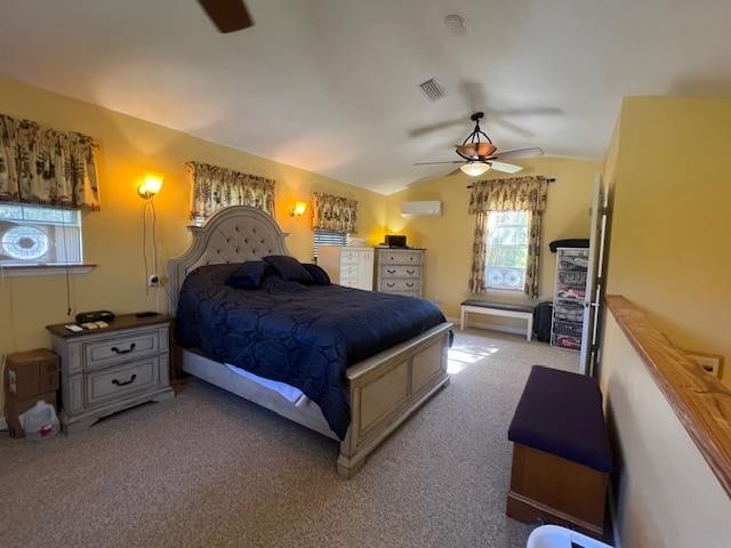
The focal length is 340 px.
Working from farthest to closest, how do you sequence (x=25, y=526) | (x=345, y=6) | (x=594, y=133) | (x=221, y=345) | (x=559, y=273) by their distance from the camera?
(x=559, y=273)
(x=594, y=133)
(x=221, y=345)
(x=345, y=6)
(x=25, y=526)

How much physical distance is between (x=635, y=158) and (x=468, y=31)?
1.68 m

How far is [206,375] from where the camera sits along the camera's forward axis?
2932 mm

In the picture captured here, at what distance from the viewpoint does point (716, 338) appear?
102 inches

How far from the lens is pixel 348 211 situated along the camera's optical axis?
17.8ft

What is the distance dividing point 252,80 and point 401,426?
9.63ft

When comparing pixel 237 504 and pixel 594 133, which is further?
pixel 594 133

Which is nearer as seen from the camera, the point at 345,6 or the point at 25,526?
the point at 25,526

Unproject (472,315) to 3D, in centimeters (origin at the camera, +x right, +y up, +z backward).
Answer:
(188, -73, -597)

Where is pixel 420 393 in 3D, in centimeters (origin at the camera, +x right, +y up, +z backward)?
(46, -100, -284)

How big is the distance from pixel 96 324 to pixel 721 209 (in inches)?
186

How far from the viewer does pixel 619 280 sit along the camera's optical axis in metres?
2.81

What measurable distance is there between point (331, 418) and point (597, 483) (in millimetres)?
1327

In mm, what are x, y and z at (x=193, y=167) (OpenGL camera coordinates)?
(-1697, 1054, -3352)

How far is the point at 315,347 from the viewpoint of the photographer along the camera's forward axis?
6.73 feet

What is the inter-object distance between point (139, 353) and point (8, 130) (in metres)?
1.74

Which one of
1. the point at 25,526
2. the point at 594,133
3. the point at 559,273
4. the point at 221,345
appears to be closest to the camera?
the point at 25,526

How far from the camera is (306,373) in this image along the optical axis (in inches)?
81.7

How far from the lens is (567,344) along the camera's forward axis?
15.5 ft

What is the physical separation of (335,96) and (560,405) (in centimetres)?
296

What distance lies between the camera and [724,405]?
2.88 ft

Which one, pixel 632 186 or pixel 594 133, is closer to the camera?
pixel 632 186

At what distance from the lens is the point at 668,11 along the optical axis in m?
1.79
